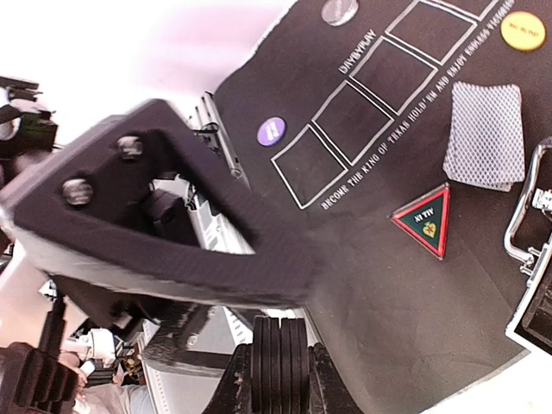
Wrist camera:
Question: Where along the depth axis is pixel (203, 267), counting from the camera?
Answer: Approximately 2.4 in.

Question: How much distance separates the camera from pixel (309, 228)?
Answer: Approximately 13.2 in.

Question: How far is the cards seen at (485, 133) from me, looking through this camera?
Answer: Approximately 7.8 in.

